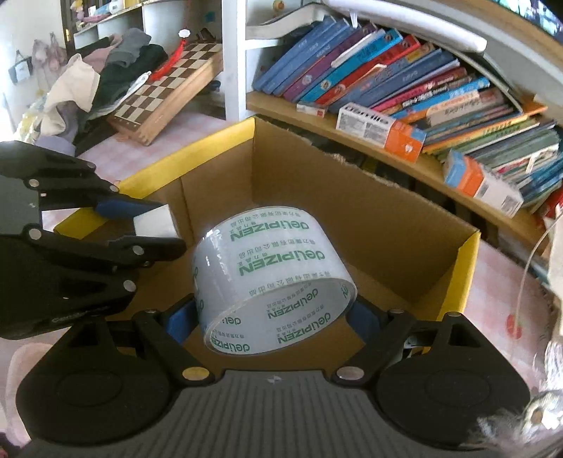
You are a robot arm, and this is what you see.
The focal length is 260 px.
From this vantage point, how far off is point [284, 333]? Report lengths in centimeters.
13.6 centimeters
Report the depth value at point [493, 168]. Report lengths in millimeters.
306 millimeters
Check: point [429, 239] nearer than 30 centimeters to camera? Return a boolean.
true
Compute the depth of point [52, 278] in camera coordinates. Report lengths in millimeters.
83 millimeters
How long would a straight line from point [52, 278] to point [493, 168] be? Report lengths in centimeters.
52.6 centimeters
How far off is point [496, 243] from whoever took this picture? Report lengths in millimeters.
364 millimeters
